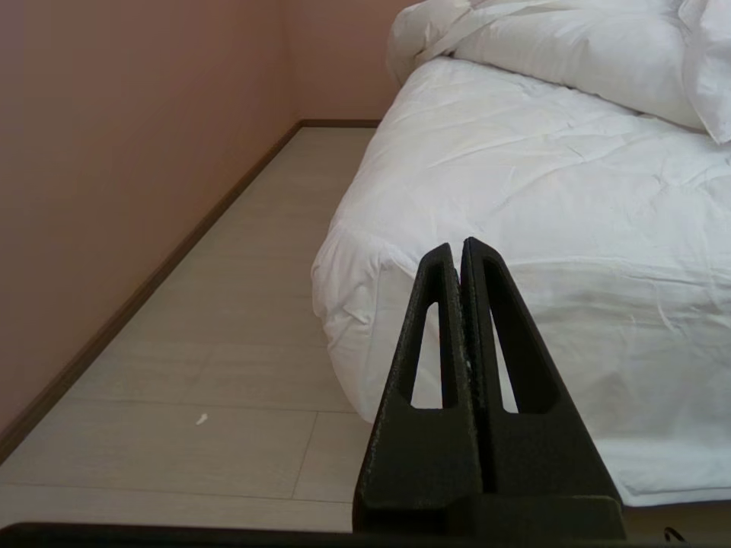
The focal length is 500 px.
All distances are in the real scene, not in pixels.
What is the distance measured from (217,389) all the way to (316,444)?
278mm

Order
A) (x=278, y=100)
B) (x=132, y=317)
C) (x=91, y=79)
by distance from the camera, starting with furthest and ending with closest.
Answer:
(x=278, y=100) → (x=132, y=317) → (x=91, y=79)

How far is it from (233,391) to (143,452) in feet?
0.655

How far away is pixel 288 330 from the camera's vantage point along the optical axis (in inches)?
49.44

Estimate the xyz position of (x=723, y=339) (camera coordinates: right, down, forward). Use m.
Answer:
(0.335, 0.061, 0.427)

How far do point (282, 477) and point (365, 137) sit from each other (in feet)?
6.464

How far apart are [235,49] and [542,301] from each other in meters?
1.830

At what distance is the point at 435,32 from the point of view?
113.1cm

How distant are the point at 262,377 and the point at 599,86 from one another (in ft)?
2.910

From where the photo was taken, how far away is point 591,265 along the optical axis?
43.5cm

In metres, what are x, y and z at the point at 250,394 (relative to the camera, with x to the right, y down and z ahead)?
(-0.242, 0.258, 1.078)

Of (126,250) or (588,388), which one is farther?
(126,250)

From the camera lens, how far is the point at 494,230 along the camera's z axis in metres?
0.473

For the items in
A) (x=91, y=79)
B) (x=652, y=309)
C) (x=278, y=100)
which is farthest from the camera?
(x=278, y=100)

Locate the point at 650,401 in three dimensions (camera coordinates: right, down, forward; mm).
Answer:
(289, 130, 470)

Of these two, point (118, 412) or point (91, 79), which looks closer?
point (118, 412)

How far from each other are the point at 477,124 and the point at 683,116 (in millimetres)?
288

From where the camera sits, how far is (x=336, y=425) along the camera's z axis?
99.0cm

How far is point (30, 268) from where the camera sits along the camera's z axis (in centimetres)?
106.1

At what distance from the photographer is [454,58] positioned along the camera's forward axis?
3.769ft

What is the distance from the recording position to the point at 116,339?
127.4cm

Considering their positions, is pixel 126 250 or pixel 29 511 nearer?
pixel 29 511

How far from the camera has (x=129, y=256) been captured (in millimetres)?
1359
